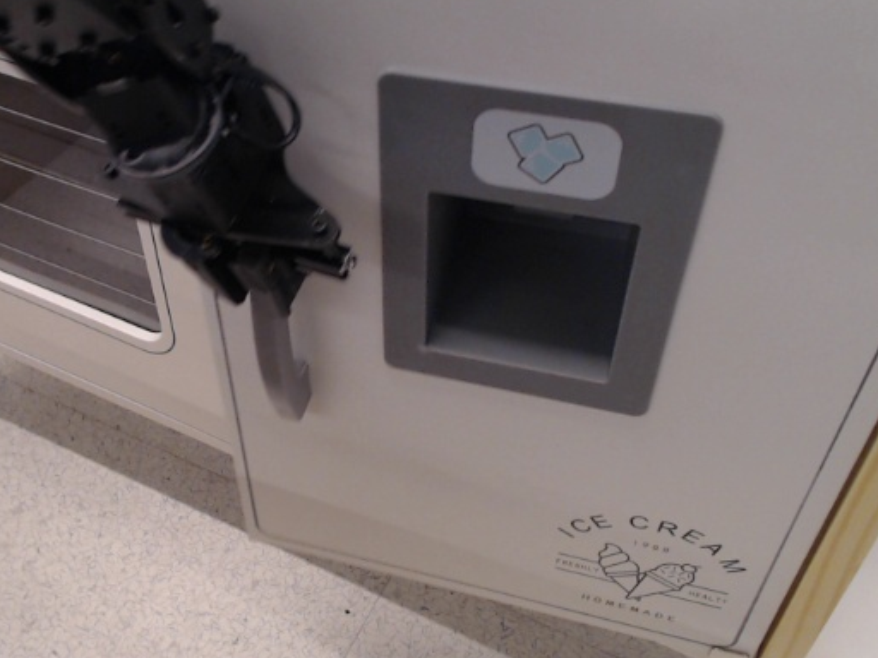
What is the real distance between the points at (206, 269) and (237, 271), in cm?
2.4
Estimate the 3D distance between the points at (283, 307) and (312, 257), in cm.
4.6
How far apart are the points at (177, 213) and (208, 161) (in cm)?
3.8
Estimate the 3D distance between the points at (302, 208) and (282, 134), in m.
0.035
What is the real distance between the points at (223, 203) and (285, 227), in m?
0.023
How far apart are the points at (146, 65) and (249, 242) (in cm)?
9.7
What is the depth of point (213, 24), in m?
0.339
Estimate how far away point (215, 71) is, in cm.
34.6
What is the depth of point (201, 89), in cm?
34.1
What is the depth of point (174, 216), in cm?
39.7
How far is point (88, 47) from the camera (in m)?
0.315
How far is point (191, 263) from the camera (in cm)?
41.5
